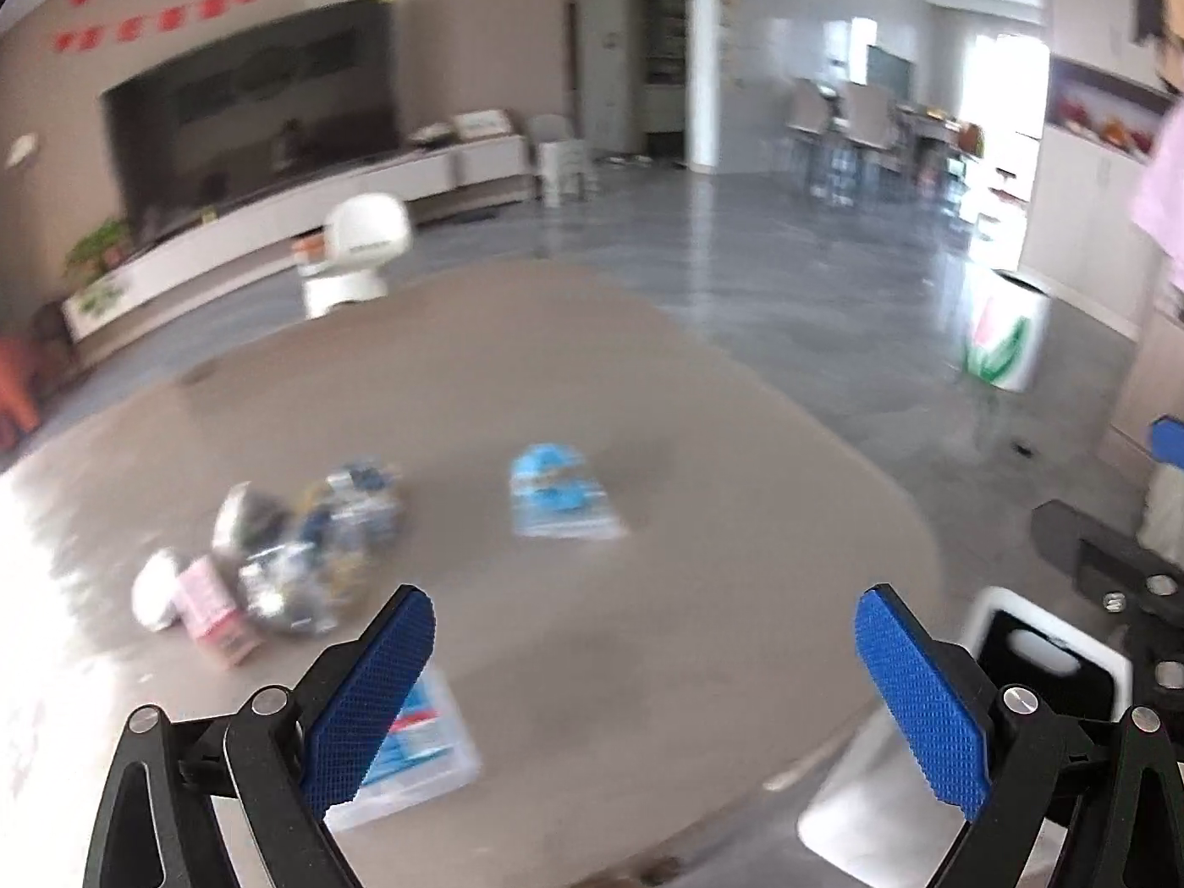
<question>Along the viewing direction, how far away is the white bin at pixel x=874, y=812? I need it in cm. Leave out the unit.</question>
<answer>34.3</answer>
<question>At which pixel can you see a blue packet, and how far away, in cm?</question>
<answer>x=562, y=493, 28.8 cm</answer>
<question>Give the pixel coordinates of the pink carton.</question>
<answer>x=212, y=608</answer>
